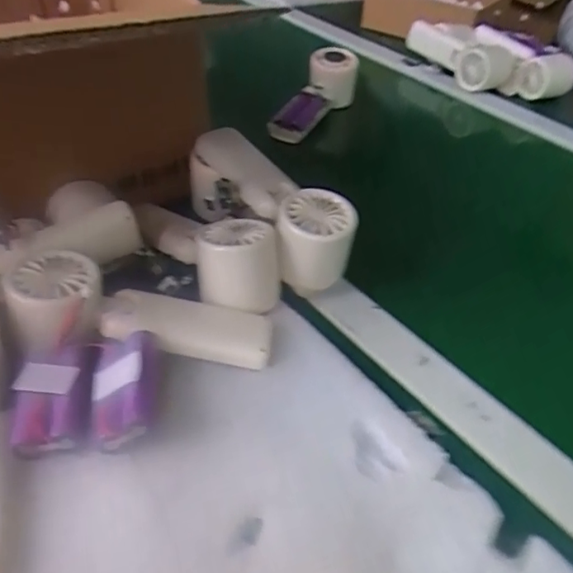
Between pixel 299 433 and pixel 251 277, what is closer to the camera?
pixel 299 433

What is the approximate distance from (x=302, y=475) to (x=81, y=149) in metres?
0.326

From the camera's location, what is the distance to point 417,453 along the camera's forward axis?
1.037ft

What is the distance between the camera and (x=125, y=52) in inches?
12.05

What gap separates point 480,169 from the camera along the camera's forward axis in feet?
2.840

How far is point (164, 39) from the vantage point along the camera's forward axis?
0.302 metres

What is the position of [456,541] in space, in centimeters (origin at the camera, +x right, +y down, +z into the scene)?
(8.5, 12.7, 27.7)

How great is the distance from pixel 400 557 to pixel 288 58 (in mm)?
680

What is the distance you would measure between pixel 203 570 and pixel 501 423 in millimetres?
195

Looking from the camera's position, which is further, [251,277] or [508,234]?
[508,234]

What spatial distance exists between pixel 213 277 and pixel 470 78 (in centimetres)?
56.9

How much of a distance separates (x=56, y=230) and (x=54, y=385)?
0.372 ft

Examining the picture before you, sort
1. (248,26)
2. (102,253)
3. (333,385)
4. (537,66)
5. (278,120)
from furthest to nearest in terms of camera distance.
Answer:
(537,66)
(248,26)
(278,120)
(102,253)
(333,385)

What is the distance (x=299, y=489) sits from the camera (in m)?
0.298

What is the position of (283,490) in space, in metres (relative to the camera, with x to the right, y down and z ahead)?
(-0.002, 0.109, 0.297)

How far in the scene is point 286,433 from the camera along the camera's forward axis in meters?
0.319

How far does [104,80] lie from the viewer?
0.343 m

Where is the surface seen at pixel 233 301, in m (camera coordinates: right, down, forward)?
(-0.036, 0.010, 0.378)

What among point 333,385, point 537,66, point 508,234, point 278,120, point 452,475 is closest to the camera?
point 452,475

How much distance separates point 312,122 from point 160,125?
237mm

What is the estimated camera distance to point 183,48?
0.321 meters

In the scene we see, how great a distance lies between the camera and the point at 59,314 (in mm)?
330

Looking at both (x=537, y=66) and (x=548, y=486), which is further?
(x=537, y=66)
